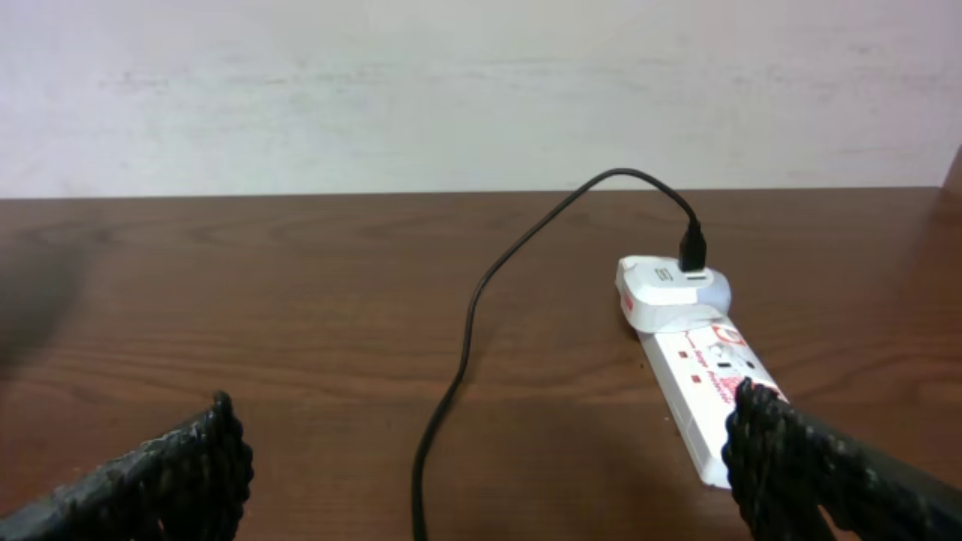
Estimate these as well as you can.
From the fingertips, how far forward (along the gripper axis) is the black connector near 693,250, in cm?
24 centimetres.
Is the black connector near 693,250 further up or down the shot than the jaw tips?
Up.
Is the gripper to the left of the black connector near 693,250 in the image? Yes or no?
Yes.
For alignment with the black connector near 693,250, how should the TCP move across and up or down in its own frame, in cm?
15 centimetres right, then 6 centimetres down.
